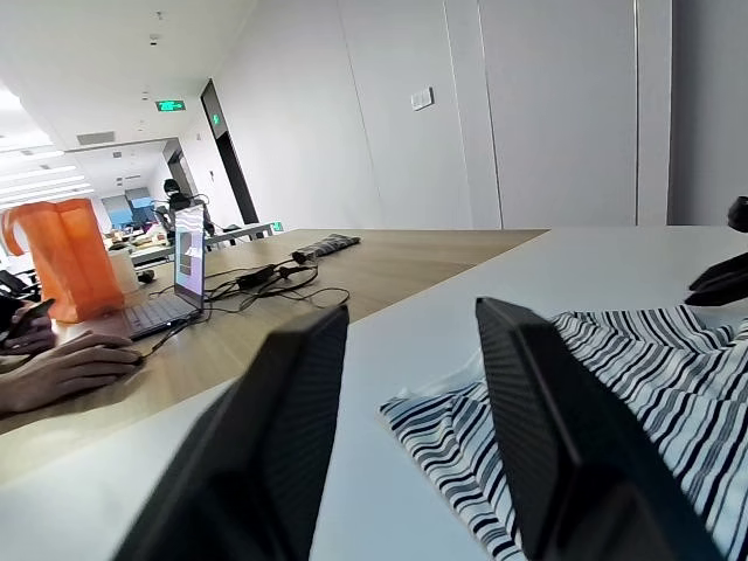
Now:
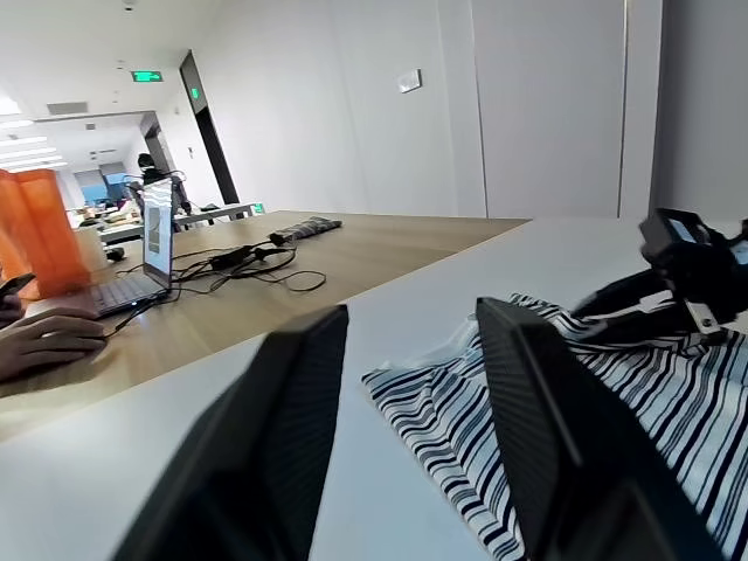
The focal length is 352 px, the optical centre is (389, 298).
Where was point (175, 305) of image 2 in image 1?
[207, 325]
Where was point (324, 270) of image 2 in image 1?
[347, 287]
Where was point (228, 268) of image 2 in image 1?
[255, 287]
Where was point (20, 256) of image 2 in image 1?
[60, 282]
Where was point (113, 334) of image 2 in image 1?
[151, 355]
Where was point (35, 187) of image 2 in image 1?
[74, 216]
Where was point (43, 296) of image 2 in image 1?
[81, 319]
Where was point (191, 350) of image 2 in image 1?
[225, 367]
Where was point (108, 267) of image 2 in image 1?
[140, 289]
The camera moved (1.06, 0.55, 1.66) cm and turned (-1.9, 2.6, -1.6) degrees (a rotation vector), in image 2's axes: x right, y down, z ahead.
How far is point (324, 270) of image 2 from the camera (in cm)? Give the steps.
Same point in image 1: (347, 287)
Lens distortion: small
Without the rotation = (347, 287) rotated by (1.9, -2.6, 1.6) degrees = (331, 274)
Disparity in x = 331 - 324 = 7 px, too small to triangulate
Depth ≈ 75.6 cm
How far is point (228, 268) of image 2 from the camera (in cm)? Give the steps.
Same point in image 1: (255, 287)
Lens distortion: small
Without the rotation = (255, 287) rotated by (1.9, -2.6, 1.6) degrees = (237, 271)
Disparity in x = 237 - 228 = 9 px, too small to triangulate
Depth ≈ 88.3 cm
